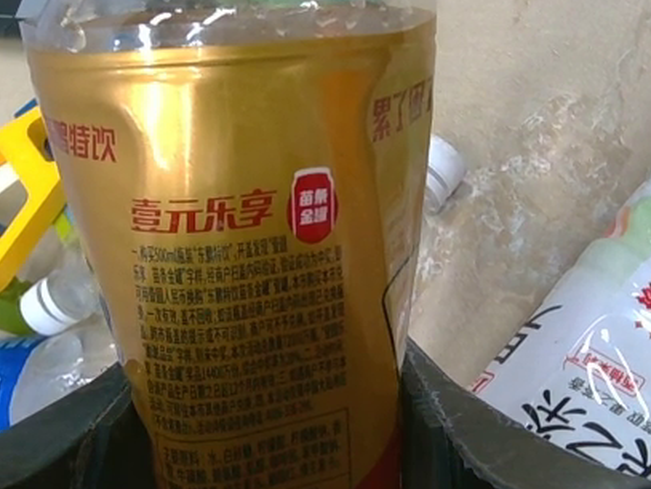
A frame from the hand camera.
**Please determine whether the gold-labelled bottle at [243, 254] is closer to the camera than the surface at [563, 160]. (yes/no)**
Yes

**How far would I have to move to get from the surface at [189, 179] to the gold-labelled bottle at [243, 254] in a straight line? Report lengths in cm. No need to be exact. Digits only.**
1

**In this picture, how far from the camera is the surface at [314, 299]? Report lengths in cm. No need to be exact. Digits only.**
8

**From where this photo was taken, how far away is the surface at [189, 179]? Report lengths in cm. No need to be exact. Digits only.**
7

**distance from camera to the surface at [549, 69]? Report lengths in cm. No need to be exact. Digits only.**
31

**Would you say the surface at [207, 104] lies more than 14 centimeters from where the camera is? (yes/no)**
No

